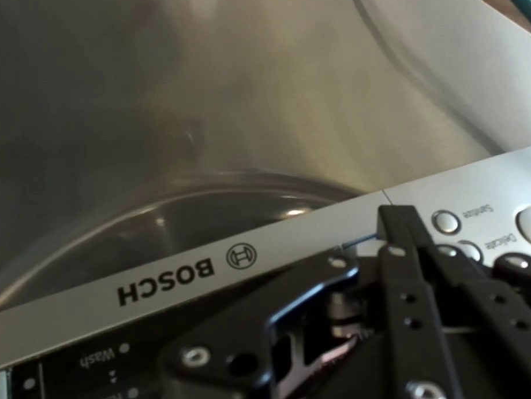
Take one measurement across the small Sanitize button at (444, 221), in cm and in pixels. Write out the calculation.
True span ≈ 1.3 cm
Opposite edges: (431, 218), (460, 226)
Span in pixels = √((460 − 431)² + (226 − 218)²) = 30 px
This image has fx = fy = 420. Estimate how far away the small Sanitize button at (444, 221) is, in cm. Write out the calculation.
Depth = focal length × true span ÷ span in pixels = 420 × 1.3 ÷ 30 = 18.2 cm
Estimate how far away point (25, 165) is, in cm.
20.7
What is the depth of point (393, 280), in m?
0.106
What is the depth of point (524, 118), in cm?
26.0
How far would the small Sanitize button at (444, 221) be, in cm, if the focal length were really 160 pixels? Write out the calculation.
Depth = focal length × true span ÷ span in pixels = 160 × 1.3 ÷ 30 = 6.9 cm
